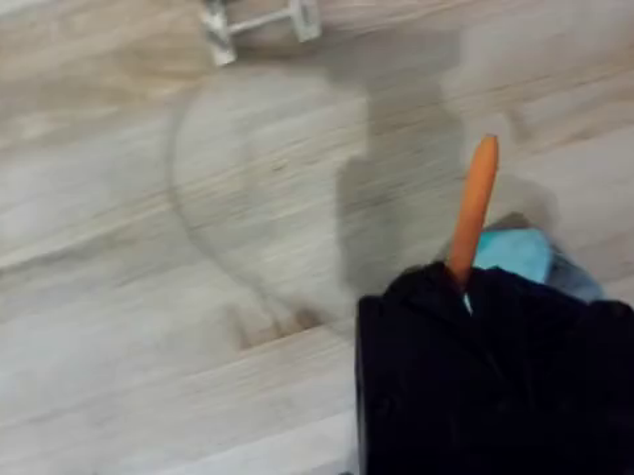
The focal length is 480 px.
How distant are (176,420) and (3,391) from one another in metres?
0.156

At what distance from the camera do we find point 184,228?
1.394ft

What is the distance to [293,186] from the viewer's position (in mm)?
416

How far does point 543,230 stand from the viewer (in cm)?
42.0

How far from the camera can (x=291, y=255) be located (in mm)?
428

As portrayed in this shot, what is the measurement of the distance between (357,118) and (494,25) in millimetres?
134

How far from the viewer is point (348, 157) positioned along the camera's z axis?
0.410 metres

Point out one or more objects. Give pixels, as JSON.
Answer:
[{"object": "orange pen", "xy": [472, 209]}]

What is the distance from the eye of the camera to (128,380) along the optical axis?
454mm

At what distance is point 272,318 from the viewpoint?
44.1 centimetres

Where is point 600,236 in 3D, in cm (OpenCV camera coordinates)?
(25.8, -0.1, 42.1)

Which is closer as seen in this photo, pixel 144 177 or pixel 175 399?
pixel 144 177

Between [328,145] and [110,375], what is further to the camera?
[110,375]

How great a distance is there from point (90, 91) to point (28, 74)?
0.048 meters

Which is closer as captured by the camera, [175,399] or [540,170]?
[540,170]

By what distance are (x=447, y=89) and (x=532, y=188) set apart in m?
0.116

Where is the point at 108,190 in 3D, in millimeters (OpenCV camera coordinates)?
(-174, -39, 419)

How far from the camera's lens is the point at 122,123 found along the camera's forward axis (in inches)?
16.03
